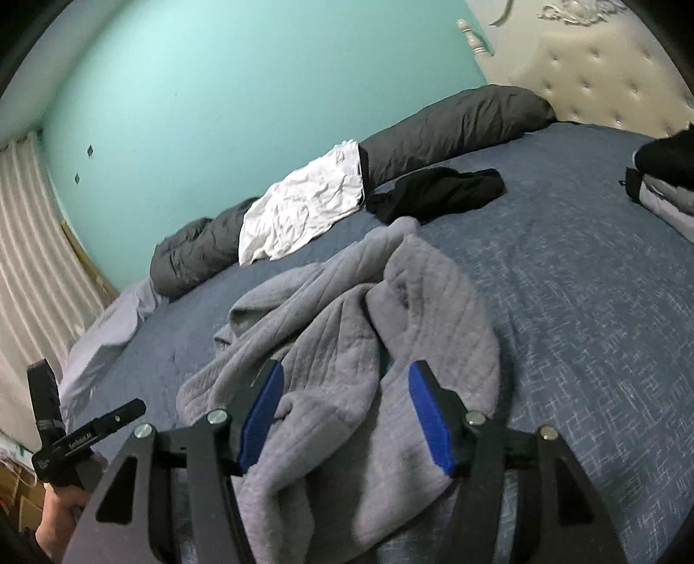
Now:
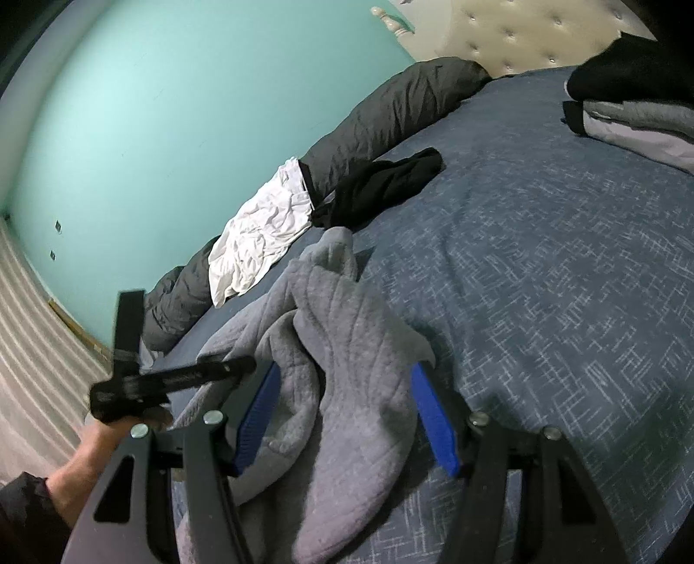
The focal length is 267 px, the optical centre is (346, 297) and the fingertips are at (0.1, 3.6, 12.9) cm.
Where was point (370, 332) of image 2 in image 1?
[478, 317]
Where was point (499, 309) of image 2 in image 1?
[556, 326]
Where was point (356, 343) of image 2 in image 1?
[466, 323]
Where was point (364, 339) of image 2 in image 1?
[472, 321]
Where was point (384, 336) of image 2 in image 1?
[487, 322]
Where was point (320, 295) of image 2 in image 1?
[438, 274]
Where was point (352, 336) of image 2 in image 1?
[463, 316]
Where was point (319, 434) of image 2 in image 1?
[377, 409]
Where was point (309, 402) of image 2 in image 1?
[372, 376]
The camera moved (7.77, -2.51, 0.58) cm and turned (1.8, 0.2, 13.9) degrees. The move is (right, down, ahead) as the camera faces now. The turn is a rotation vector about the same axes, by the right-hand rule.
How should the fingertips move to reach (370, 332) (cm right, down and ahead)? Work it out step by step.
In image 1: (478, 317)
Lens distortion: too large to triangulate
Depth ≈ 16.3 cm
Right of the camera = (x - centre x) × depth / focal length = (370 - 346) × 16.3 / 267 = 1.5 cm
Down from the camera = (y - centre y) × depth / focal length = (332 - 297) × 16.3 / 267 = 2.1 cm
Offset = (right, down, depth) - fingertips = (1.5, 2.1, 16.3) - (0.1, 3.6, 12.9) = (1.4, -1.5, 3.4) cm
Between the fingers? no
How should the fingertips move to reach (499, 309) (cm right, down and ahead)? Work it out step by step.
In image 1: (556, 326)
Lens distortion: too large to triangulate
Depth ≈ 18.6 cm
Right of the camera ≈ 12.2 cm
Down from the camera ≈ 0.9 cm
Offset = (right, down, depth) - fingertips = (12.2, 0.9, 18.6) - (0.1, 3.6, 12.9) = (12.1, -2.7, 5.7) cm
Between the fingers? no
